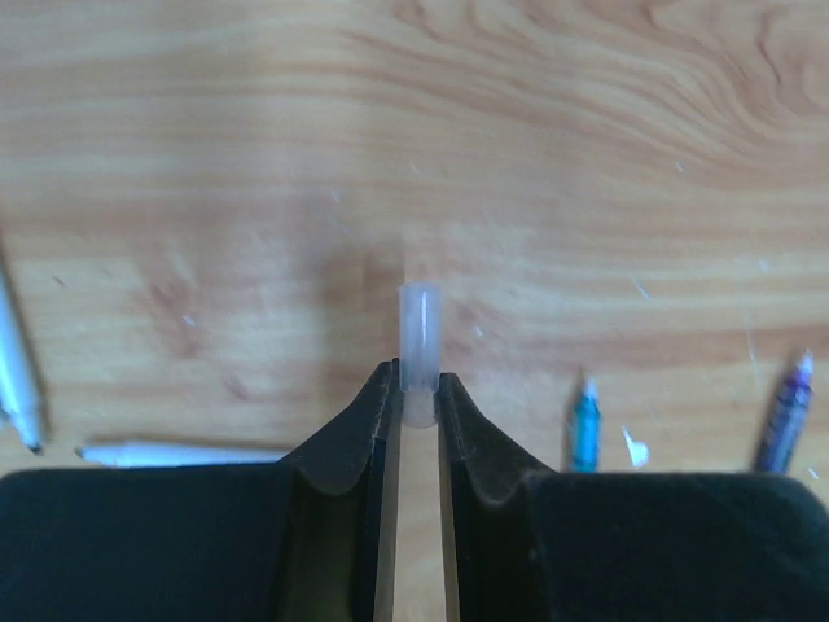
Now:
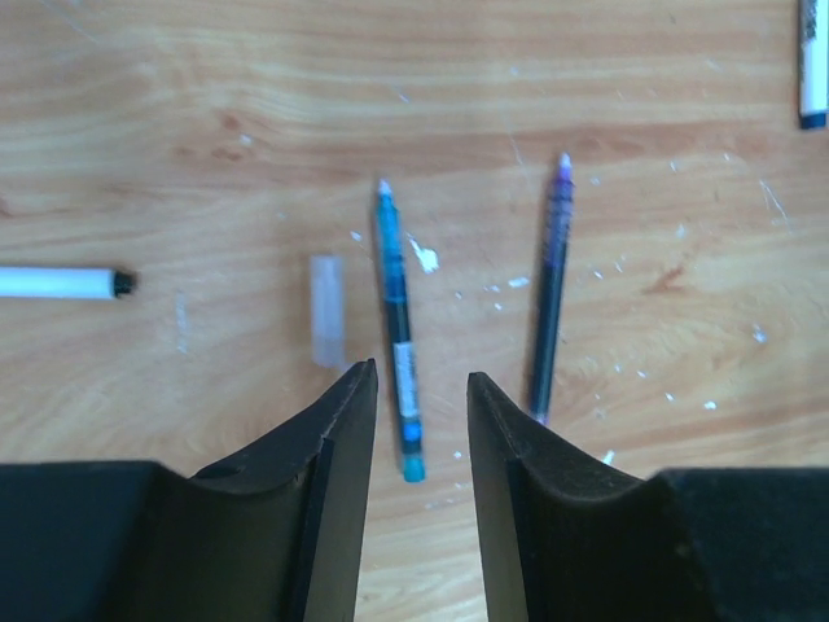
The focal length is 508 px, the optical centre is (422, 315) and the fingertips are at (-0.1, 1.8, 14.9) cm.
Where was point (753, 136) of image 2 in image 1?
out of view
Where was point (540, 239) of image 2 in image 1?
[760, 438]
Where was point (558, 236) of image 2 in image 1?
[784, 442]
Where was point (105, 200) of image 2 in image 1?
[334, 387]
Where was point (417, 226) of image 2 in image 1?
[634, 419]
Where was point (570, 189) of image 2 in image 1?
[807, 396]
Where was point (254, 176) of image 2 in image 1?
[480, 368]
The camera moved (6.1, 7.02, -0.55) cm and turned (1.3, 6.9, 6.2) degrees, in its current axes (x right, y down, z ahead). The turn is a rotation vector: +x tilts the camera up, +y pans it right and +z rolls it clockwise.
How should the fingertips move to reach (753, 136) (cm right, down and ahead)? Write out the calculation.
Same point in image 1: out of view, so can't triangulate
Estimated depth ~ 23.1 cm
Right of the camera ~ 15.3 cm
Down from the camera ~ -8.3 cm
Offset = (right, down, depth) - fingertips = (15.3, -8.3, 23.1) - (-0.1, 1.8, 14.9) = (15.4, -10.1, 8.2) cm
If I closed now, would that point be between the fingertips? no
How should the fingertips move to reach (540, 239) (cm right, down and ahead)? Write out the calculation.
Same point in image 1: (760, 438)
Lens distortion: small
With the camera's turn undone = (760, 438) rotated by (-1.3, -6.9, -6.2) degrees = (690, 410)
Disparity in y = 410 - 239 = 171 px
Pixels from centre = 410 - 315 = 95 px
Depth = (focal length * move down - pixels from centre * move ahead) / disparity = (508 * 7.02 - 95 * (-0.55)) / 171 = (3566.16 - (-52.25)) / 171 = 3618.41 / 171 = 21.2 cm
Right of the camera = (x - centre x) * depth / focal length = (540 - 422) * 21.2 / 508 = 4.9 cm
Down from the camera = (y - centre y) * depth / focal length = (239 - 315) * 21.2 / 508 = -3.2 cm
Offset = (right, down, depth) - fingertips = (4.9, -3.2, 21.2) - (-0.1, 1.8, 14.9) = (5.0, -5.0, 6.3) cm
If I closed now, would that point be between the fingertips? no
